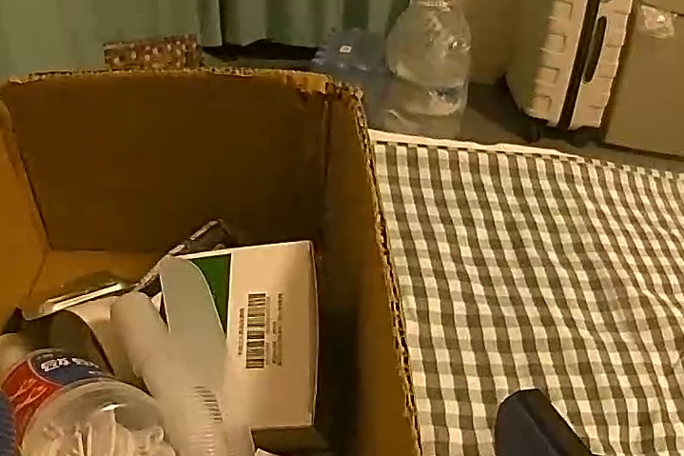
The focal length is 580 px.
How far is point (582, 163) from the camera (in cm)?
46.6
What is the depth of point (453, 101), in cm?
153.1
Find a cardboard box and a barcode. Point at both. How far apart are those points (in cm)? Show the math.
Cardboard box: pixel (56, 180), depth ≈ 35.3 cm
Barcode: pixel (257, 318), depth ≈ 23.6 cm
Difference in the image plane ≈ 14.3 cm
Depth difference = 35.3 - 23.6 = 11.7 cm
Total distance = sqrt(difference in the image plane^2 + depth difference^2) = sqrt(14.3^2 + 11.7^2) = 18.5 cm
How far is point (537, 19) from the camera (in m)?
1.526
